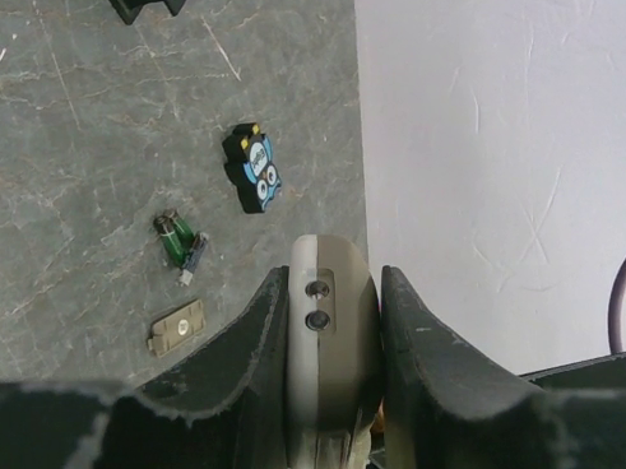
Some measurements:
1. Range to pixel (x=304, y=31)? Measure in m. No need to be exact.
0.62 m.
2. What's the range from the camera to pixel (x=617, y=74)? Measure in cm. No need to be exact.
70 cm.
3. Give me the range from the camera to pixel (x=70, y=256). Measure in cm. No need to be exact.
32 cm.
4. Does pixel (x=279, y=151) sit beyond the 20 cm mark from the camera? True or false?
True.
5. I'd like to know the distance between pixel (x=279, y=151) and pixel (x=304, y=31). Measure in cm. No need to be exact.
16 cm.
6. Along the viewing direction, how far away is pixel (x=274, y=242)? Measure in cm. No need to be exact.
54 cm.
